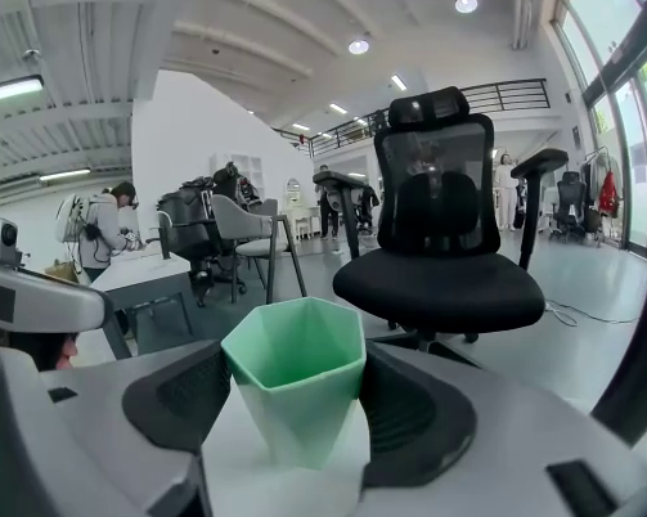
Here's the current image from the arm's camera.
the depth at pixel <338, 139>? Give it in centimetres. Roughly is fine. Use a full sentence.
Pixel <338, 139> appears at a camera distance of 589 cm.
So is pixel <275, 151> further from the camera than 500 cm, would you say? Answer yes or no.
no
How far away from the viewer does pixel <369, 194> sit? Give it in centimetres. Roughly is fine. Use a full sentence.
Pixel <369, 194> appears at a camera distance of 425 cm.
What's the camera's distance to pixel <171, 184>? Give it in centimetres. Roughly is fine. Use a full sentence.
From where the picture was taken, pixel <171, 184> is about 198 cm away.
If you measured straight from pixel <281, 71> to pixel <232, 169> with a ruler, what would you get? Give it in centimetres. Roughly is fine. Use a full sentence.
The distance of pixel <281, 71> from pixel <232, 169> is about 610 cm.
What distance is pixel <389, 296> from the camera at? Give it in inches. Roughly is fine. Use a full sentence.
The estimated depth of pixel <389, 296> from the camera is 17 in.
